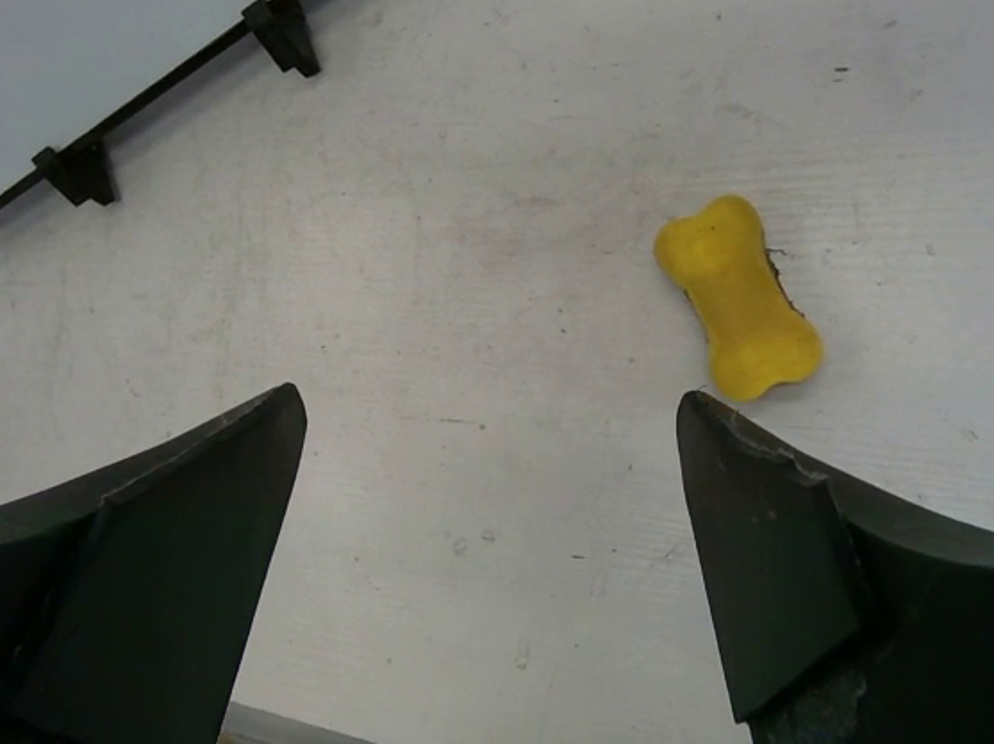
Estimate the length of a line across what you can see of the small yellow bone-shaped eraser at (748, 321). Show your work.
Actual span ≈ 6.8 cm
Endpoints: (698, 214), (778, 384)
Span in the image = √((778 - 698)² + (384 - 214)²) = 188 px
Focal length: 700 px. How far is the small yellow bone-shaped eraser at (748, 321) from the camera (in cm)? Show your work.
Distance from the camera = focal length × actual span / span in the image = 700 × 6.8 / 188 = 25.3 cm
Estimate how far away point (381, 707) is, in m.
0.33
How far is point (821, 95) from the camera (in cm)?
26.2
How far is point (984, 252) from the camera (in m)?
0.24
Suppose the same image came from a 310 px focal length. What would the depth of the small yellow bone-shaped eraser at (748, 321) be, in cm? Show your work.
Distance from the camera = focal length × actual span / span in the image = 310 × 6.8 / 188 = 11.2 cm
